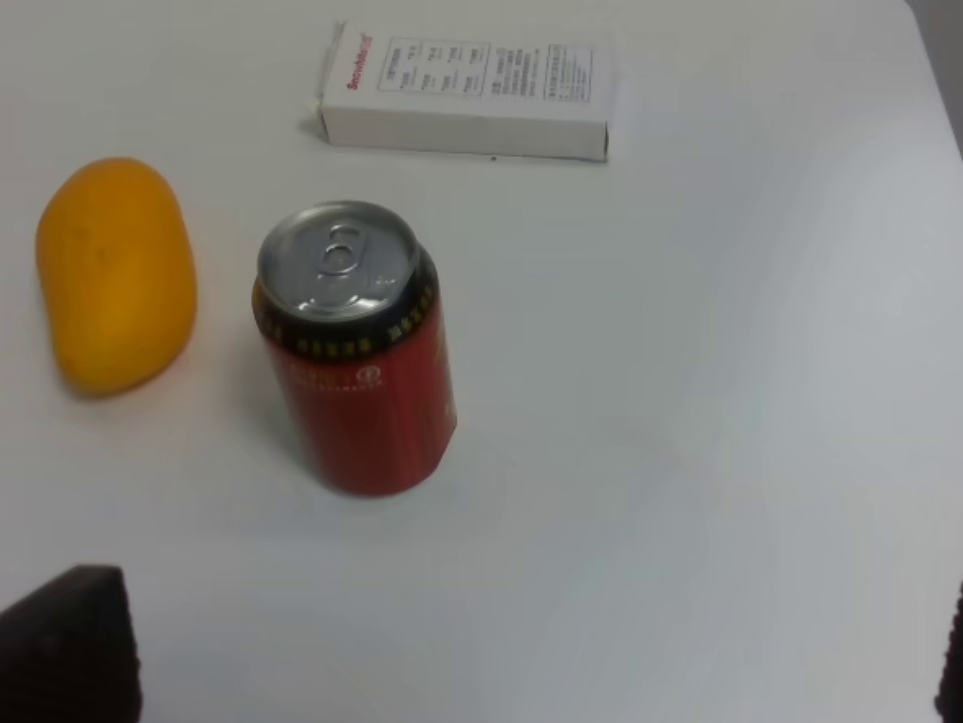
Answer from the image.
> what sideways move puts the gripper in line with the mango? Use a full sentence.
For the fingers to line up with the mango, the hand should shift 176 mm left.
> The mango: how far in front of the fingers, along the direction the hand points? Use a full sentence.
For the fingertips to be even with the mango, the arm must advance 316 mm.
